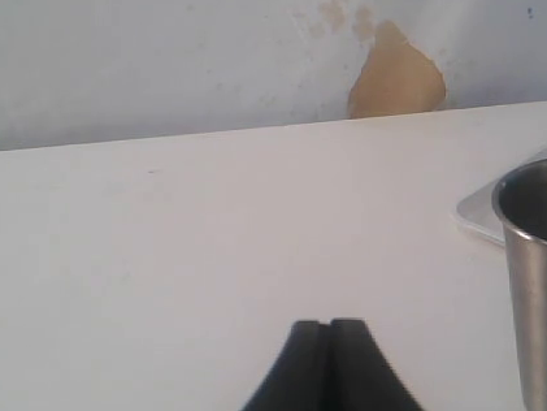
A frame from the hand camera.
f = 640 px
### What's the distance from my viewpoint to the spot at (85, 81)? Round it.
Around 32 inches

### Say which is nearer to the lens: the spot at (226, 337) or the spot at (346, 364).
The spot at (346, 364)

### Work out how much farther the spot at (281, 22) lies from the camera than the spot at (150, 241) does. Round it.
Around 7 inches

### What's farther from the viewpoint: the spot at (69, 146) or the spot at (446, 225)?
The spot at (69, 146)

